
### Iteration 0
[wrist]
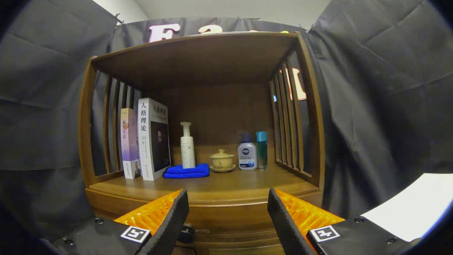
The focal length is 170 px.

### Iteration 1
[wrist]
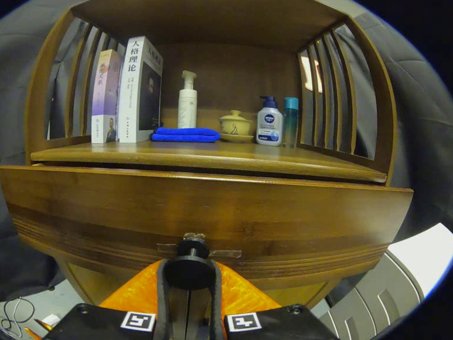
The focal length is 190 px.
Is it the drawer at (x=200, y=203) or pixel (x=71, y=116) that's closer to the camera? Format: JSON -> {"estimate": "drawer at (x=200, y=203)"}
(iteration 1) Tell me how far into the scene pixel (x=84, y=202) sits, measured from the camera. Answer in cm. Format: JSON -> {"estimate_cm": 13.3}
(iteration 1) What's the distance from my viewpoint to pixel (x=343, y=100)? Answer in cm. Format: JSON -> {"estimate_cm": 30.6}
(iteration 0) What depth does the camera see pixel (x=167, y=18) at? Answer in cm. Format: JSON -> {"estimate_cm": 130.1}
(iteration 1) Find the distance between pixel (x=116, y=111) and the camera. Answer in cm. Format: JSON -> {"estimate_cm": 34.1}
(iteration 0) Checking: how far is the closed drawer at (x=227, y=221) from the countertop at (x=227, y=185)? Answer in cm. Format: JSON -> {"estimate_cm": 12.9}
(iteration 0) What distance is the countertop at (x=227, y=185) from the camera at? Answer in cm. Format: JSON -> {"estimate_cm": 38.7}
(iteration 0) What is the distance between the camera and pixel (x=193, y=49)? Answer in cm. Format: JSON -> {"estimate_cm": 36.8}
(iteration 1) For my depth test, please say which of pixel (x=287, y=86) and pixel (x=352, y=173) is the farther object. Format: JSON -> {"estimate": "pixel (x=287, y=86)"}
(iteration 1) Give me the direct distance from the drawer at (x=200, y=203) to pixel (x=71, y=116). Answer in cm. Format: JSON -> {"estimate_cm": 34.3}
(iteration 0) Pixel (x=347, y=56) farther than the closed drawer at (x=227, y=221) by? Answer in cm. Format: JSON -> {"estimate_cm": 58.9}
